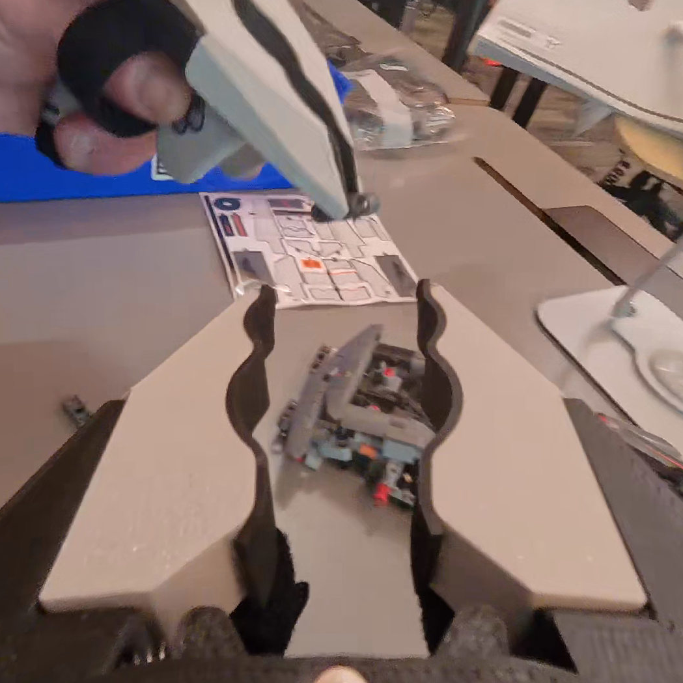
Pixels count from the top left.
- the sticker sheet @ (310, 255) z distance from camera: 43 centimeters
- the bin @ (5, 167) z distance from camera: 36 centimeters
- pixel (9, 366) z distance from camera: 29 centimeters
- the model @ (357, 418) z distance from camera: 27 centimeters
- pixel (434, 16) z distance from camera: 364 centimeters
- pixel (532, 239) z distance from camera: 55 centimeters
